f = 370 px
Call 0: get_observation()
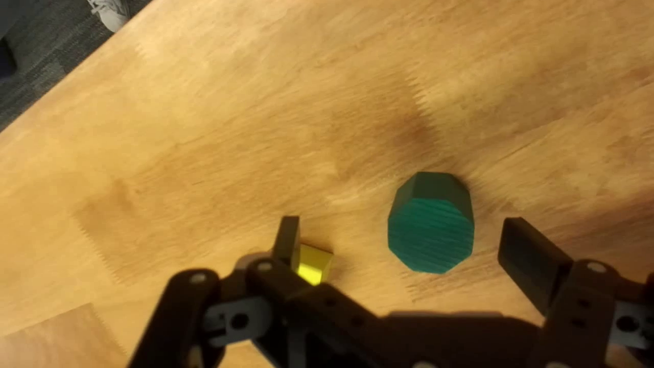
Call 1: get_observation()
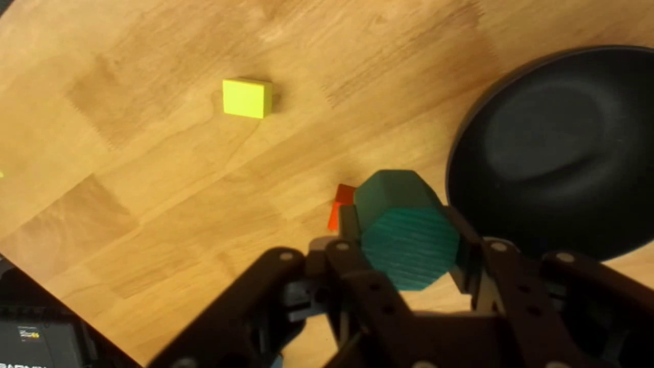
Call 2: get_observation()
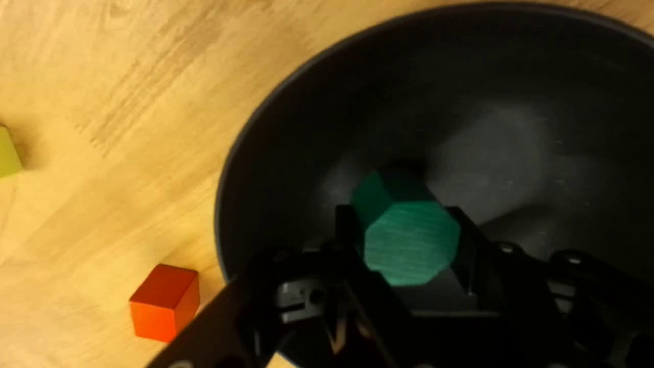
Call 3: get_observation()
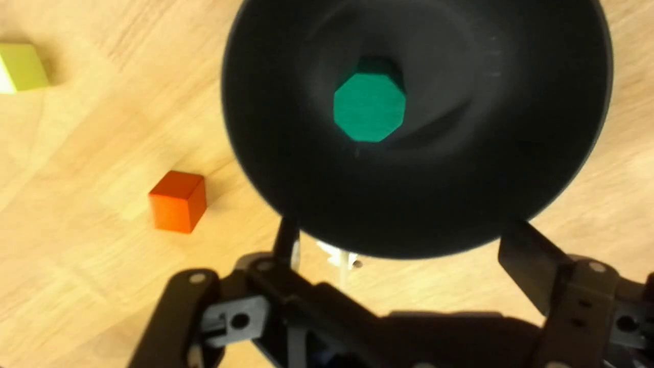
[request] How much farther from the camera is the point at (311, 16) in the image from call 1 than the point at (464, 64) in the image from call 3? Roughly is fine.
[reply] 8 centimeters
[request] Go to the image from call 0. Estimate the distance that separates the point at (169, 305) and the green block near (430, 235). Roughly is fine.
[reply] 11 centimeters
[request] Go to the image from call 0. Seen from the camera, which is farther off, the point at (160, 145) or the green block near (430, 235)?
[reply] the point at (160, 145)
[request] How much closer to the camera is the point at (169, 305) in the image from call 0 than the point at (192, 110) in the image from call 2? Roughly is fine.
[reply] 9 centimeters
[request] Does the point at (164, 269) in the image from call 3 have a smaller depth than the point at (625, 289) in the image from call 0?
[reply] nope
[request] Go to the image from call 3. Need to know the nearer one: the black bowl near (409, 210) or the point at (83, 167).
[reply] the black bowl near (409, 210)
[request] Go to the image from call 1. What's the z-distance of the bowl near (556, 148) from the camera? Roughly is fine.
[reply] 32 centimeters
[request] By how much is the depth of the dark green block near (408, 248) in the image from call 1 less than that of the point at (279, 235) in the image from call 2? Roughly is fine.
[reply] 3 centimeters
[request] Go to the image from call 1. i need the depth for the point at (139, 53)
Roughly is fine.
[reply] 33 centimeters
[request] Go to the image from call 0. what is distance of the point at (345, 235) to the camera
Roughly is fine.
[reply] 23 centimeters
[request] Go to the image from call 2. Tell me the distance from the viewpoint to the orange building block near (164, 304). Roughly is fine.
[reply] 22 centimeters
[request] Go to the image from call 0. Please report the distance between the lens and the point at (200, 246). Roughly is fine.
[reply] 26 centimeters
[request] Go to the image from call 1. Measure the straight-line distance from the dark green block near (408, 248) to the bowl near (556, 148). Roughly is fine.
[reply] 24 centimeters
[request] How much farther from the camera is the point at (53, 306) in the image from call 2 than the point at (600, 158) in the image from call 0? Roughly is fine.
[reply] 11 centimeters
